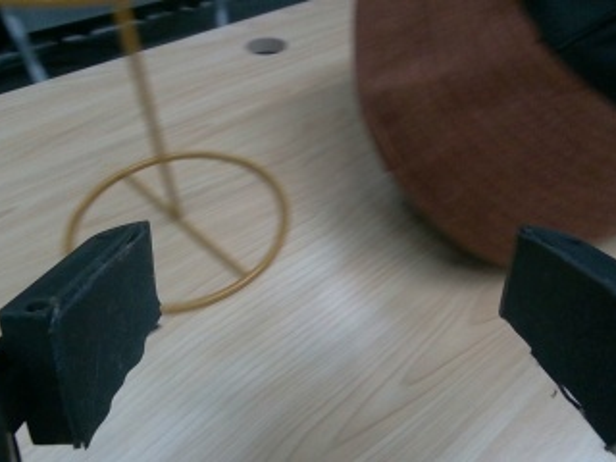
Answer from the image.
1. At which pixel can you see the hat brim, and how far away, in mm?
(499, 126), 216 millimeters
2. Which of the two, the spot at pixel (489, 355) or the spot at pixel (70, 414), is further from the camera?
I think the spot at pixel (489, 355).
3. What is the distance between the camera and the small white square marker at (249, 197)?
There isn't a small white square marker in this view.
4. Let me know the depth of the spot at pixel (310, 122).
402 millimeters, roughly.
